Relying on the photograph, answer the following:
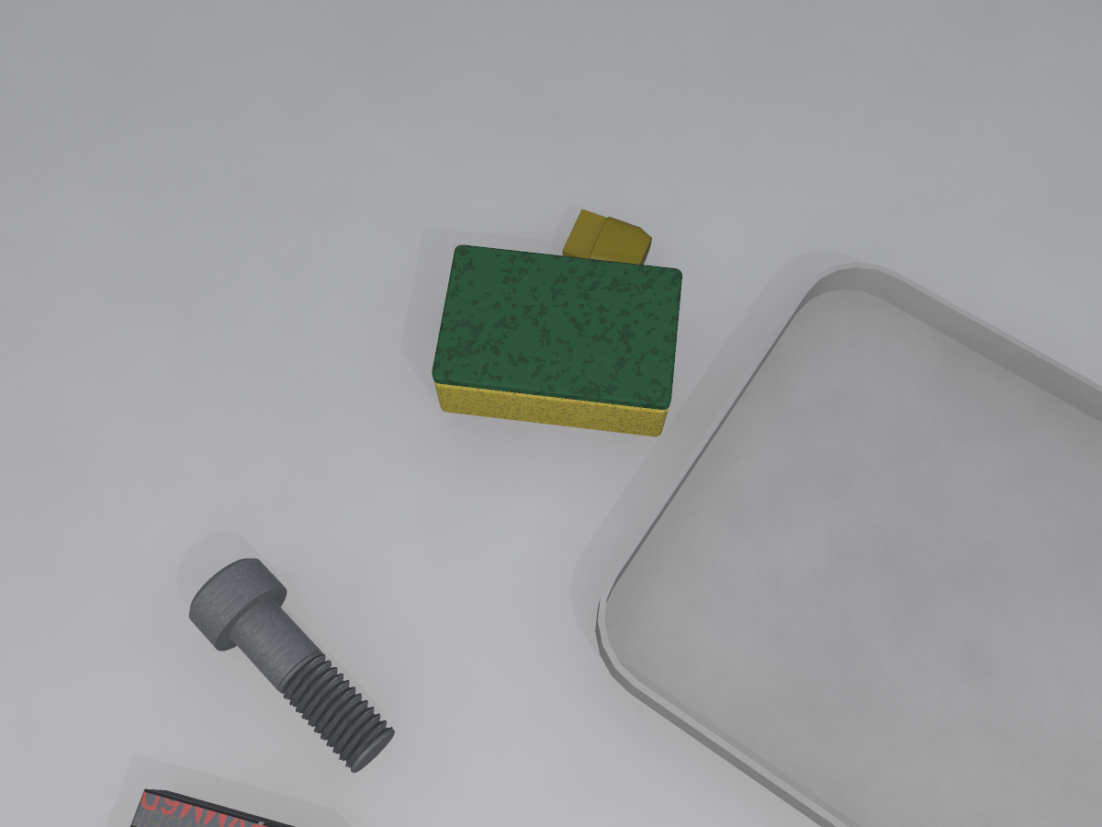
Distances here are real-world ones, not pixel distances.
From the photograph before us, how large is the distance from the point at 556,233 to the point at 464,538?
0.140m

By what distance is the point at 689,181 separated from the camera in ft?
1.460

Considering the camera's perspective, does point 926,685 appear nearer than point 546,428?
Yes

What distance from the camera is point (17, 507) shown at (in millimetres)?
389

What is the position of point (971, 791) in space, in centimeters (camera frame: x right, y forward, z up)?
(14.6, 34.9, -13.1)

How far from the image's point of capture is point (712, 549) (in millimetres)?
380

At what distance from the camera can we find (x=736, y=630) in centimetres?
36.9

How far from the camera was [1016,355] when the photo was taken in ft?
1.304

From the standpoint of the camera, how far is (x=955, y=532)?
0.383 m

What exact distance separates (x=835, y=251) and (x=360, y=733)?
10.77 inches

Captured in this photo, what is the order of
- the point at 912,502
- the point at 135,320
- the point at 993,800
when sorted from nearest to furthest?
the point at 993,800
the point at 912,502
the point at 135,320

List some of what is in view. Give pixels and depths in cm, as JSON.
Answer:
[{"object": "plug", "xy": [607, 240], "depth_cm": 41.6}, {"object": "sponge", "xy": [558, 340], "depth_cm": 37.7}]

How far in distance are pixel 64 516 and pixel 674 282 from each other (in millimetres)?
252

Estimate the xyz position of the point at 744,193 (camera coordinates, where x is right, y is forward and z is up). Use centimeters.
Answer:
(8.5, 44.3, 9.7)

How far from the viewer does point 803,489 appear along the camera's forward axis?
1.277ft

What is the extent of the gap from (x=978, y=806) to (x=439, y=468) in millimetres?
228

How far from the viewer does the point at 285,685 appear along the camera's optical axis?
34.4cm

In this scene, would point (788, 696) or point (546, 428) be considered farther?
point (546, 428)
